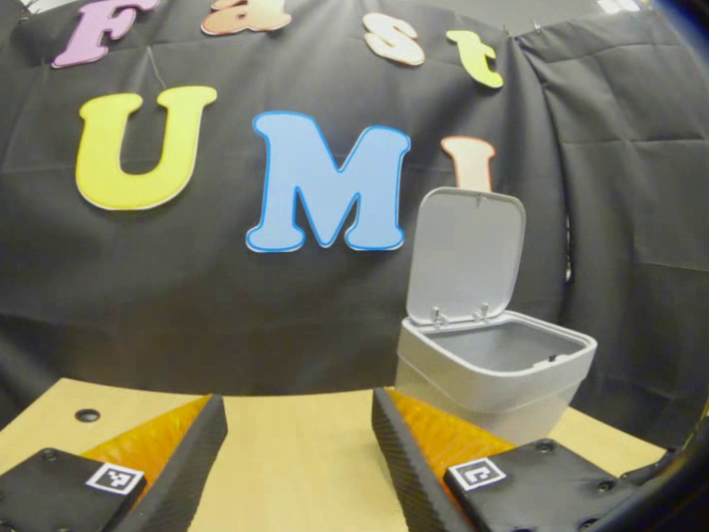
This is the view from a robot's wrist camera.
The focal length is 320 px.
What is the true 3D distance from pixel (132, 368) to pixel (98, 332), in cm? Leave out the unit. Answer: 10.3
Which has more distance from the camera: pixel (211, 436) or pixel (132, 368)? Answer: pixel (132, 368)
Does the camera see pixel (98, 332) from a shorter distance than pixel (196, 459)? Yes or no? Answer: No
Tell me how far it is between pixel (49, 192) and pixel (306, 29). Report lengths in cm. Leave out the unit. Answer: 62.0
